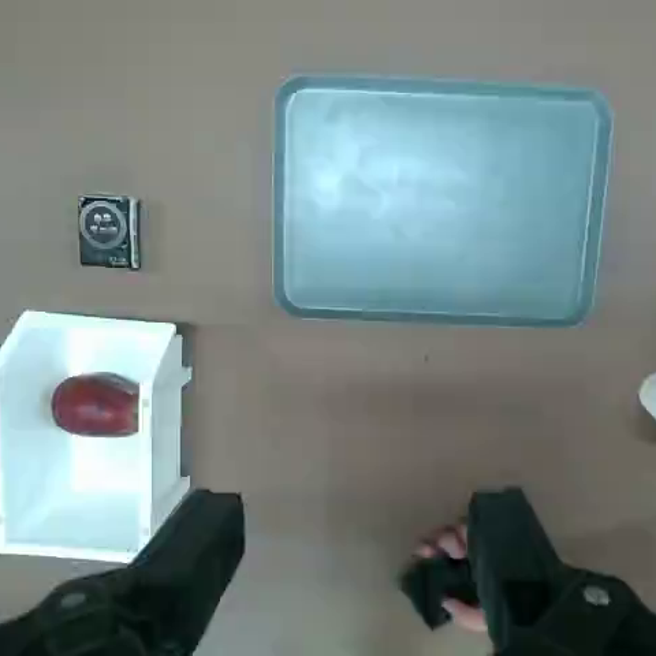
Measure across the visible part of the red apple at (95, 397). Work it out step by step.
True size ~ 6.4 cm
Opposite edges: (94, 435), (96, 374)
Apparent size = sqrt((96 - 94)**2 + (435 - 374)**2) = 61 px
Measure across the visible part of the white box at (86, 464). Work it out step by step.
True size ~ 24.0 cm
Opposite edges: (85, 557), (88, 317)
Apparent size = sqrt((88 - 85)**2 + (557 - 317)**2) = 240 px
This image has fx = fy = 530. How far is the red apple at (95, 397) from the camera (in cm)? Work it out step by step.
Depth = focal length * true size / apparent size = 530 * 6.4 / 61 = 55.6 cm
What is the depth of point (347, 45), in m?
0.535
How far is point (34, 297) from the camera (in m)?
0.578
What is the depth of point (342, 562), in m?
0.643
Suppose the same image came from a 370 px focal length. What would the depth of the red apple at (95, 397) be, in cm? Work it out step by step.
Depth = focal length * true size / apparent size = 370 * 6.4 / 61 = 38.8 cm
